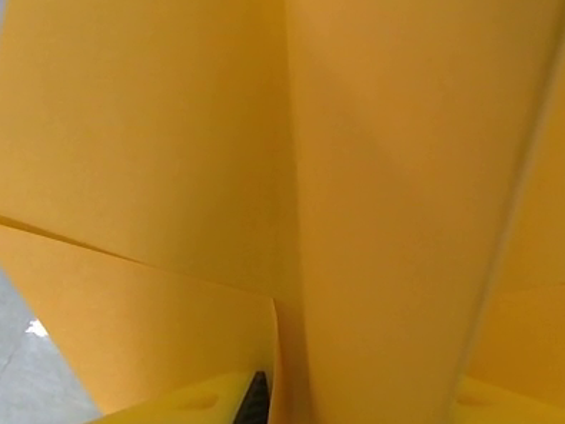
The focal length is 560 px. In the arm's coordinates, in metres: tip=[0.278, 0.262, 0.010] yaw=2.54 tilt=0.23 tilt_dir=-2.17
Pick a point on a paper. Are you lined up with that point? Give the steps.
Paper: at (241, 141)
Spot straight below the gripper: (334, 396)
Offset right in the picture ≈ -0.014 m
Offset up in the picture ≈ 0.042 m
Picture right, in the arm's axes = (cos(yaw), sin(yaw)) = (cos(2.54), sin(2.54)) = (-0.824, 0.566)
Picture up, in the arm's axes = (-sin(yaw), cos(yaw)) = (-0.566, -0.824)
Move = offset right * picture right + offset up * picture up = -0.014 * (-0.824, 0.566) + 0.042 * (-0.566, -0.824) = (-0.012, -0.043) m
Goal = tip + move = (0.278, 0.262) + (-0.012, -0.043) = (0.266, 0.219) m
Length of the move = sqrt((-0.012)^2 + (-0.043)^2) = 0.045 m
Lined up (within 0.02 m)? 0.045 >= 0.02, so no
